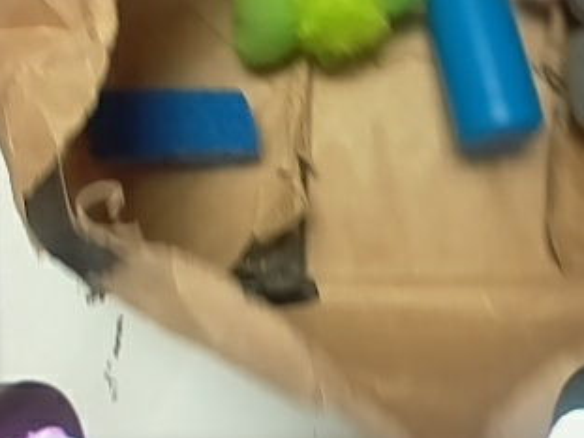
Query: distance from camera to point (x=536, y=311)?
Result: It's 24 centimetres away.
Query: I'd like the distance from the camera to point (x=543, y=173).
Result: Roughly 25 centimetres.
Query: How far from the camera would you say point (x=252, y=328) is?
Result: The camera is 14 centimetres from point (x=252, y=328).
Query: Out of point (x=245, y=358) and point (x=246, y=187), which one is the farther away?
Result: Point (x=246, y=187).
Query: Depth of point (x=220, y=416) from the viewer?
Result: About 27 centimetres.
Query: What is the depth value of point (x=49, y=331)?
Result: Depth: 27 centimetres.
Query: How far off is point (x=246, y=187) from point (x=220, y=416)?
Result: 10 centimetres or so.
